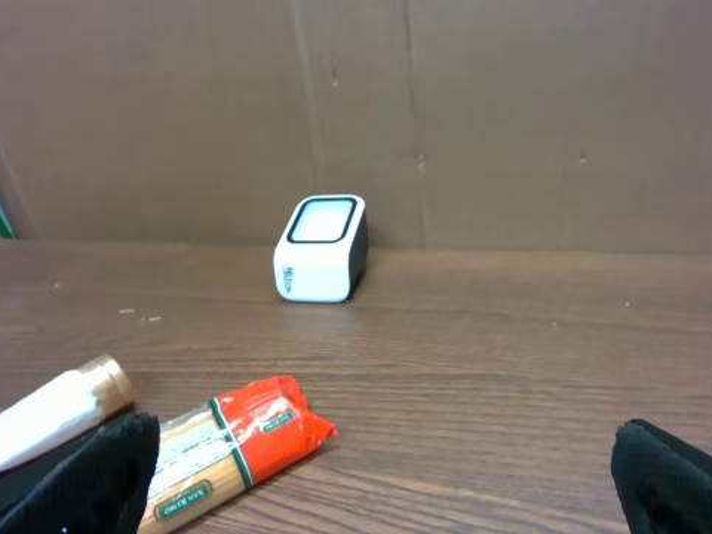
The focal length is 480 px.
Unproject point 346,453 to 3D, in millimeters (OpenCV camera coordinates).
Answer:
(-6, 132, 342)

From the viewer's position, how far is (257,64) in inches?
25.12

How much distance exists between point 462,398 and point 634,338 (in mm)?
171

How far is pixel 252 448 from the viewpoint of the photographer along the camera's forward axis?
0.320 meters

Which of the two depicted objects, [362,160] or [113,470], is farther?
[362,160]

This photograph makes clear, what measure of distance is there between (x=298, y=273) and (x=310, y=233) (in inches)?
2.00

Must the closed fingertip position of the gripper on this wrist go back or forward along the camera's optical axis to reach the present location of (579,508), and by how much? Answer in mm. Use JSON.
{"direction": "forward", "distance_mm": 181}

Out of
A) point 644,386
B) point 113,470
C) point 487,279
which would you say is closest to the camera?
point 113,470

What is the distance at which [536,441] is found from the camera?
326 mm

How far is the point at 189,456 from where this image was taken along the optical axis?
0.313m

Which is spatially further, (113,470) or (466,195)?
(466,195)

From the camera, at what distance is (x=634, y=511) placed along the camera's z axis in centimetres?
8.5

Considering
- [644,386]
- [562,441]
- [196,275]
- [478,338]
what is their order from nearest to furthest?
[562,441], [644,386], [478,338], [196,275]

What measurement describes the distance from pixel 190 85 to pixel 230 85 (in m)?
0.068

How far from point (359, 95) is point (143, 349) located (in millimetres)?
386

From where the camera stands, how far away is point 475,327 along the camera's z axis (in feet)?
1.517

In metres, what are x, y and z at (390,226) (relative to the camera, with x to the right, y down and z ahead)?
(0.049, -0.057, 0.667)

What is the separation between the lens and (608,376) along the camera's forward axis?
1.225 feet

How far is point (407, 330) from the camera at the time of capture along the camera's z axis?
47.6 centimetres

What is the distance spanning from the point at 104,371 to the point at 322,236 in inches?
9.99

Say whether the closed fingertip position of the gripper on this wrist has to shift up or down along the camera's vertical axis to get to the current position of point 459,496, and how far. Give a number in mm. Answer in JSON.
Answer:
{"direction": "down", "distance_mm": 109}

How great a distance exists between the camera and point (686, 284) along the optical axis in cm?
47.8

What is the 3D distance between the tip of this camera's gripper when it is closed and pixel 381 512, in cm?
23.2

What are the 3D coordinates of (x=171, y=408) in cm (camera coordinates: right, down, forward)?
(-15.5, 12.0, 41.6)

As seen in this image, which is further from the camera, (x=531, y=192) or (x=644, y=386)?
(x=531, y=192)

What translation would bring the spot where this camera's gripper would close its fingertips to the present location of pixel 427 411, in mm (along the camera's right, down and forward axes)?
(50, 77, 273)

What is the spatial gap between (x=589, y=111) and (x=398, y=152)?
0.750 feet
